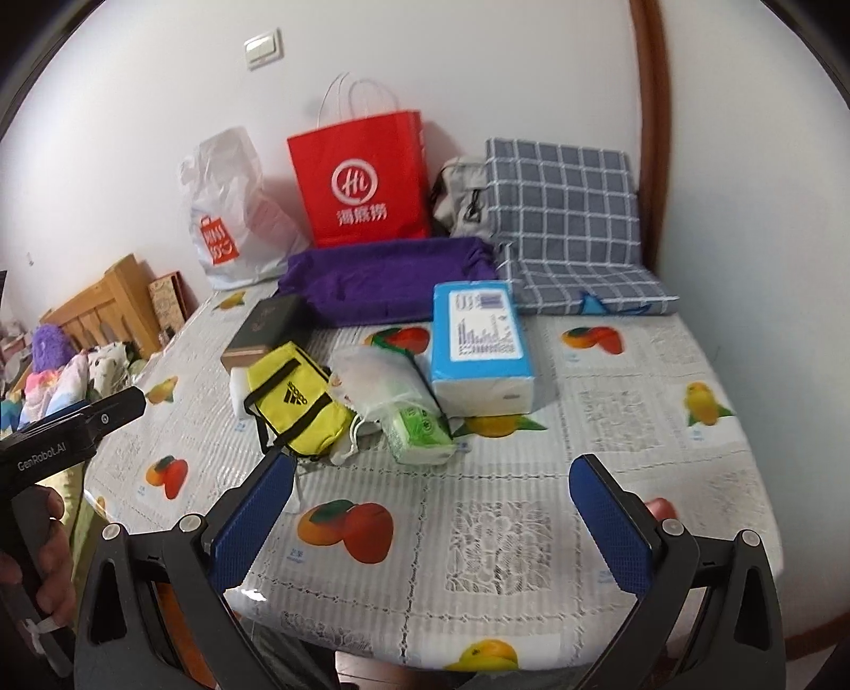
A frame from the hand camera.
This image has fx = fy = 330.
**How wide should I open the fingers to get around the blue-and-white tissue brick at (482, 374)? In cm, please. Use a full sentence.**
In reality, the blue-and-white tissue brick at (482, 374) is 8.7 centimeters wide.

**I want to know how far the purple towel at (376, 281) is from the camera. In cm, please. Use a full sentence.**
From the viewpoint of this photo, the purple towel at (376, 281) is 52.2 centimeters away.

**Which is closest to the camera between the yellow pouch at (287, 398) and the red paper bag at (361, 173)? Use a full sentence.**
Depth-wise, of the yellow pouch at (287, 398) and the red paper bag at (361, 173), the nearer is the yellow pouch.

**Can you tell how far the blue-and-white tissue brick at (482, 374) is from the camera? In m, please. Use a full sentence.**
Looking through the camera, the blue-and-white tissue brick at (482, 374) is about 0.274 meters away.

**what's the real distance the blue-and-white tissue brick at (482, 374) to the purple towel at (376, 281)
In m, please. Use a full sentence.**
The real-world distance between the blue-and-white tissue brick at (482, 374) and the purple towel at (376, 281) is approximately 0.316 meters.

